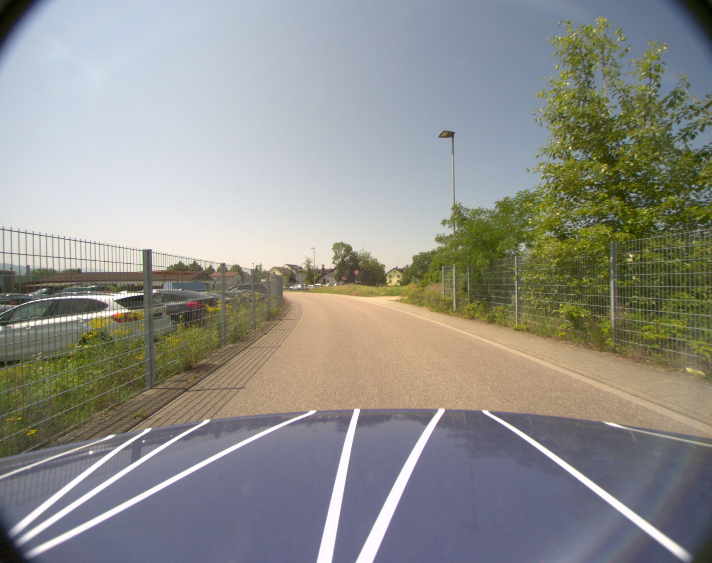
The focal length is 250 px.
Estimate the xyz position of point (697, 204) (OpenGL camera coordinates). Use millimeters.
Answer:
(6776, 1589, -4977)

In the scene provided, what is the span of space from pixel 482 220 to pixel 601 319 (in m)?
4.29

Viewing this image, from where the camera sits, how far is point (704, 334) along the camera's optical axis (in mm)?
4067

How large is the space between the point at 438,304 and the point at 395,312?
7.26ft

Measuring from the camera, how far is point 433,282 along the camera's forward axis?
1752cm

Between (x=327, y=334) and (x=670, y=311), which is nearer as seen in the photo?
(x=670, y=311)

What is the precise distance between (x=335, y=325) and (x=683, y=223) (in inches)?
358

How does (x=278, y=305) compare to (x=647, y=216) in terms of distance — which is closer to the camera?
(x=647, y=216)

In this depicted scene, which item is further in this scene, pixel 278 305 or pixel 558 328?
pixel 278 305

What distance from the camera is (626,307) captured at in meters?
4.54

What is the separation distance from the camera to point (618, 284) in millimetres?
5276

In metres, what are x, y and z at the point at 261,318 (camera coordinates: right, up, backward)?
(-4.06, -1.42, -10.52)

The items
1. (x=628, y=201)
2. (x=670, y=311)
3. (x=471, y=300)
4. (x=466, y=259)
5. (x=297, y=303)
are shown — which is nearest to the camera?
(x=670, y=311)

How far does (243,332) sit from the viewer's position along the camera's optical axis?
24.7ft

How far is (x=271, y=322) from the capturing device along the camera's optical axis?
10.8 meters

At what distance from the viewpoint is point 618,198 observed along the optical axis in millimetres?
5583

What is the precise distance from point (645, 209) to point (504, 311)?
404cm

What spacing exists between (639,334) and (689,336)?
1.76 ft

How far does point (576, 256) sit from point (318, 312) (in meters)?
11.6

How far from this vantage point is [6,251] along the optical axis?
2200 mm

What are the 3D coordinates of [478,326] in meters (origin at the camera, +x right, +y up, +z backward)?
(4.13, -1.41, -8.48)

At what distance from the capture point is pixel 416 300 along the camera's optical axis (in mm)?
15525

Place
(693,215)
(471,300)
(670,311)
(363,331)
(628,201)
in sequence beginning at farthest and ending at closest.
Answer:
1. (471,300)
2. (363,331)
3. (628,201)
4. (693,215)
5. (670,311)
